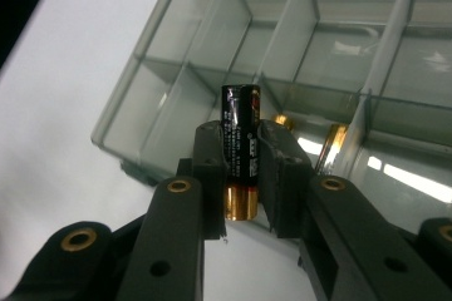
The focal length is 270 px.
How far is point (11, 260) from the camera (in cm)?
24.7
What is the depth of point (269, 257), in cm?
14.4
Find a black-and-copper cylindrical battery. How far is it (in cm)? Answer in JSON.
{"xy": [240, 95], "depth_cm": 8.4}
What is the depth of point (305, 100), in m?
0.14
